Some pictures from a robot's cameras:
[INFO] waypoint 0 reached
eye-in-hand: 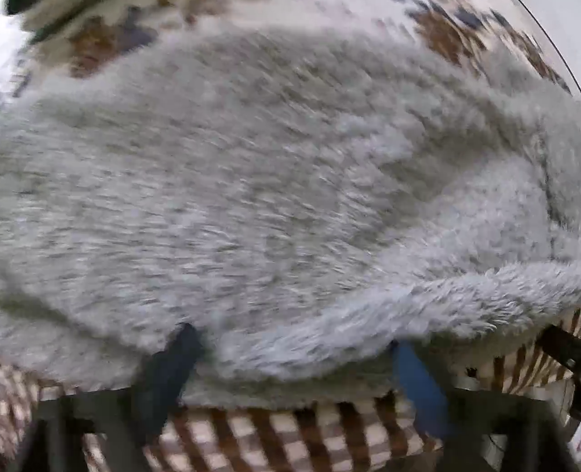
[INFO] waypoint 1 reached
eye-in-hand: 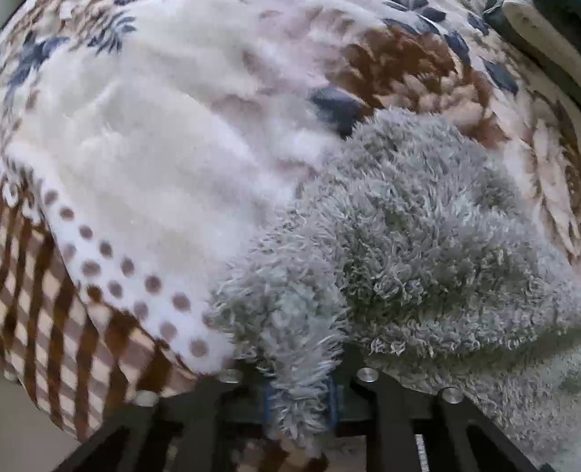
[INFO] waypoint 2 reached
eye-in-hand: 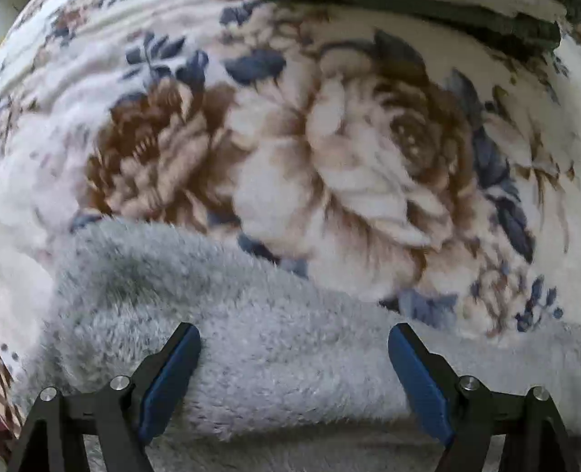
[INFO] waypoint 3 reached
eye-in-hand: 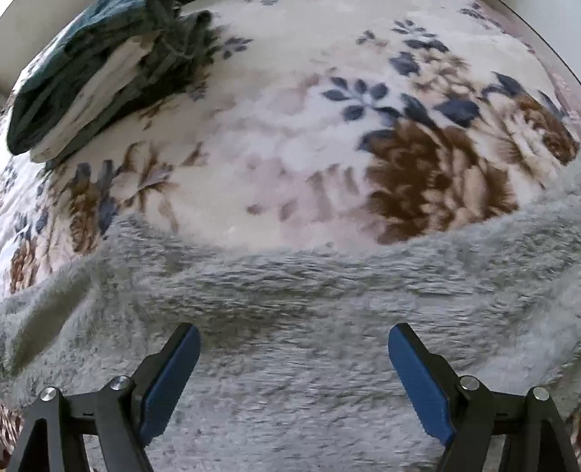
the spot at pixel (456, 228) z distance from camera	189 mm.
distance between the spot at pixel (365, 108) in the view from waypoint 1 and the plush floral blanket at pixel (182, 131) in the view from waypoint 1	116 mm.
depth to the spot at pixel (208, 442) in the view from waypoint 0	151 mm.
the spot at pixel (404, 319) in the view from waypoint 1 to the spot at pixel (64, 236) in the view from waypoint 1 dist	192 mm.
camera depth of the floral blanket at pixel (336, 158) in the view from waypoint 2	170 mm.
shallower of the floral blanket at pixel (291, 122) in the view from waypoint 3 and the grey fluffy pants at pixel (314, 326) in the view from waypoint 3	The grey fluffy pants.
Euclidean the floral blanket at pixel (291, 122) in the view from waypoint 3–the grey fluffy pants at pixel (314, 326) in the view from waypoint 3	183 mm.
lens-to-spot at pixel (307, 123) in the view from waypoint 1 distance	161 mm.
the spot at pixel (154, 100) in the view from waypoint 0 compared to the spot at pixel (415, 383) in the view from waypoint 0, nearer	The spot at pixel (415, 383) in the view from waypoint 0.
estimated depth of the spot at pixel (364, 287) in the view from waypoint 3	165 mm.
